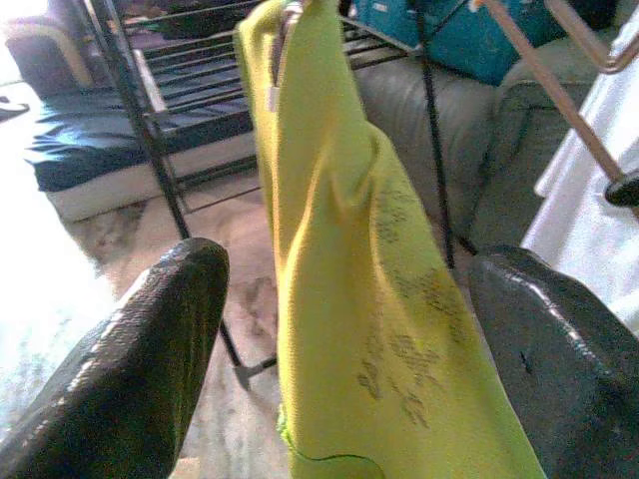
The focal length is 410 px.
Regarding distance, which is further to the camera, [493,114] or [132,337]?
[493,114]

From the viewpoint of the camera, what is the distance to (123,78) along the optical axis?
0.63m

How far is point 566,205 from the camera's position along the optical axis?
61.4cm

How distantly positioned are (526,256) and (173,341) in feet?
0.23

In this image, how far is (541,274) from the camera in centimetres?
7.6

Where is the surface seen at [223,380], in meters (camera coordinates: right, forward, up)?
(-0.209, 0.858, -0.305)

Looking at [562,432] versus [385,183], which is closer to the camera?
[562,432]

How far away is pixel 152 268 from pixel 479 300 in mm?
73

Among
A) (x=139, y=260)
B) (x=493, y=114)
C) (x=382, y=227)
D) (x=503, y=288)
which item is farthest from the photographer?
(x=139, y=260)

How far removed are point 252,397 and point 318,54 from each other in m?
0.80

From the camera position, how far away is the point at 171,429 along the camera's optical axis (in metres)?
0.07

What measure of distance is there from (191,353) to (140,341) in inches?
0.62

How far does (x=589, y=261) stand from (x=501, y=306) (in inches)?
21.17

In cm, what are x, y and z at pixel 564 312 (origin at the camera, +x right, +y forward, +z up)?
(3.9, 6.6, -1.2)

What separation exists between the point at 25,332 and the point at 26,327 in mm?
14

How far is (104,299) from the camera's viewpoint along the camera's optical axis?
40.34 inches

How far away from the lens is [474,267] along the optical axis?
97 mm

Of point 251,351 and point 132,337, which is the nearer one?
point 132,337

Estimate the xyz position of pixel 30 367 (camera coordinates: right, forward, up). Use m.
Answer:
(-0.646, 0.901, -0.292)

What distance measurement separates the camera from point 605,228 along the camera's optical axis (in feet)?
1.65

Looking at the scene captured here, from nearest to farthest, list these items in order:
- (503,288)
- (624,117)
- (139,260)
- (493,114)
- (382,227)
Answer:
(503,288) → (382,227) → (624,117) → (493,114) → (139,260)

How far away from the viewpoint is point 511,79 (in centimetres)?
74.5

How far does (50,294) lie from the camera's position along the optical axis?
1046mm
